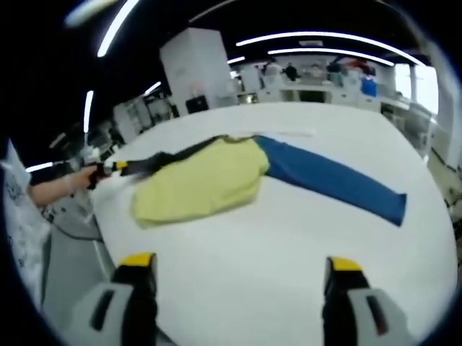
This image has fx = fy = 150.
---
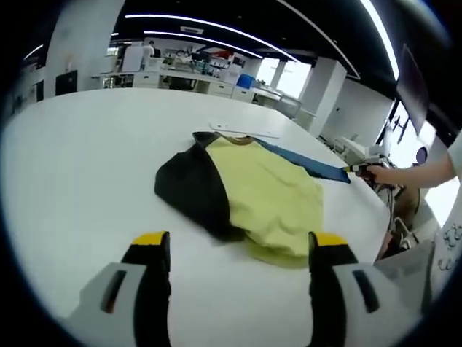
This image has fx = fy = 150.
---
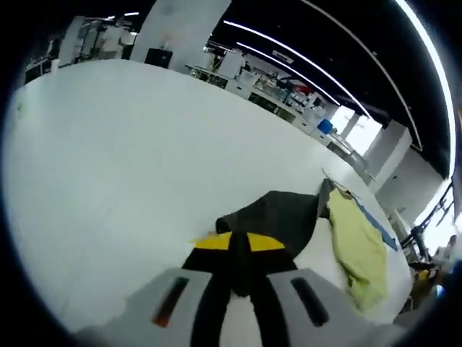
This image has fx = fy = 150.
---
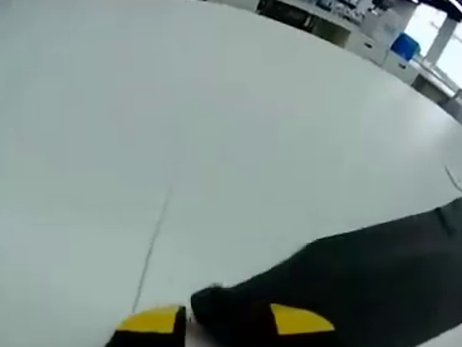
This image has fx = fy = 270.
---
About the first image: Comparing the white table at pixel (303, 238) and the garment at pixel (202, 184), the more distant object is the garment.
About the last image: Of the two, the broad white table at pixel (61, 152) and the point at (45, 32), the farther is the point at (45, 32).
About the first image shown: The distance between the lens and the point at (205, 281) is 17.1 cm.
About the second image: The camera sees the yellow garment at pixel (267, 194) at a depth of 30.0 cm.
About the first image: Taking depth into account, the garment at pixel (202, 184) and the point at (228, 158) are 11.5 cm apart.
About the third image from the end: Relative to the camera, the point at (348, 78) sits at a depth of 342.2 cm.
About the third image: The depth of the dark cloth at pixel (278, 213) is 20.8 cm.
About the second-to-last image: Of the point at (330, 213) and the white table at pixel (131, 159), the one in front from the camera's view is the white table at pixel (131, 159).
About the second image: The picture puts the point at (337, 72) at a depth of 290.7 cm.
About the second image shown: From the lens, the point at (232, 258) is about 18.3 cm away.
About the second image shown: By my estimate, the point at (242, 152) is 40.7 cm from the camera.
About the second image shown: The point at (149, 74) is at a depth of 160.4 cm.
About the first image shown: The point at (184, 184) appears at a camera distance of 35.0 cm.
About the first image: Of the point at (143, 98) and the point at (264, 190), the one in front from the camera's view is the point at (264, 190).
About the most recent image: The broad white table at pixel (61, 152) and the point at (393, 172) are 35.3 cm apart.
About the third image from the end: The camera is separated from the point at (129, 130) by 34.5 cm.
